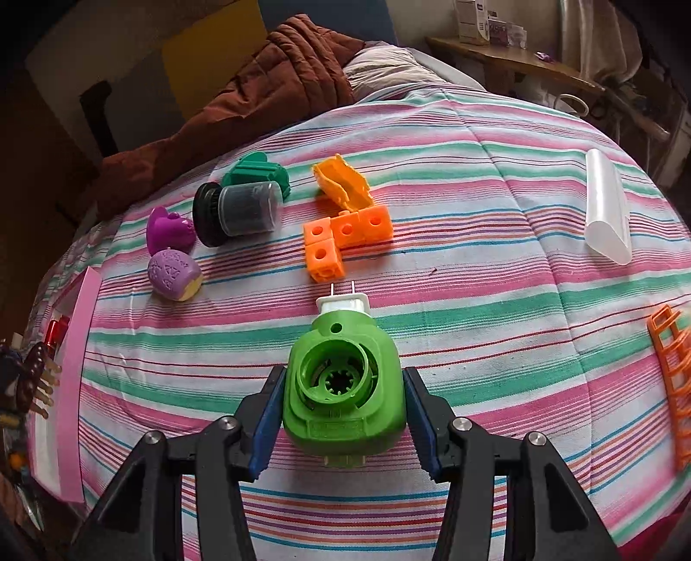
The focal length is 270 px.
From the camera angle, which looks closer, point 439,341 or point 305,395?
point 305,395

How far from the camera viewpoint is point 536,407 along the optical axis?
4.21 inches

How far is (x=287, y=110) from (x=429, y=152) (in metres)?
0.217

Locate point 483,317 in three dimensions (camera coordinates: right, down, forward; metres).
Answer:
(0.081, 0.009, 0.140)

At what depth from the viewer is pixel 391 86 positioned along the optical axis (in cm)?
30.1

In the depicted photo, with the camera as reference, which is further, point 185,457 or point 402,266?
point 402,266

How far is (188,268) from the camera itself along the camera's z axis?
0.187 metres

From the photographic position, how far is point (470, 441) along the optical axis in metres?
0.066

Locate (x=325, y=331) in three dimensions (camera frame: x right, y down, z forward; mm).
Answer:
(-8, 12, 109)

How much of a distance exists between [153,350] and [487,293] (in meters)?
0.255

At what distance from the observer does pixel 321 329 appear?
0.363ft

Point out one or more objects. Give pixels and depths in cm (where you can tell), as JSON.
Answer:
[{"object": "purple heart cup", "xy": [168, 228], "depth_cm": 20.9}, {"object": "striped bed cover", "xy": [475, 267], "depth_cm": 15.7}, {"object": "purple capsule", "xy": [172, 274], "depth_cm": 18.3}, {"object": "black-lidded jar", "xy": [239, 211], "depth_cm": 18.2}, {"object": "clear white tube", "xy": [604, 211]}, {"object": "orange ladder-like rack", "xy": [674, 379]}]

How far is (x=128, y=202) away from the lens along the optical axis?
0.327 meters

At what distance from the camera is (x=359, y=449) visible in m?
0.087

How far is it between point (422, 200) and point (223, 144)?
0.969 feet

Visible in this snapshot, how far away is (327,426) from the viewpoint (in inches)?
3.42

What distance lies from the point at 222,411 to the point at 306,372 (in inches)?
3.51

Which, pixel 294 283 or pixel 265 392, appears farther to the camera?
pixel 294 283
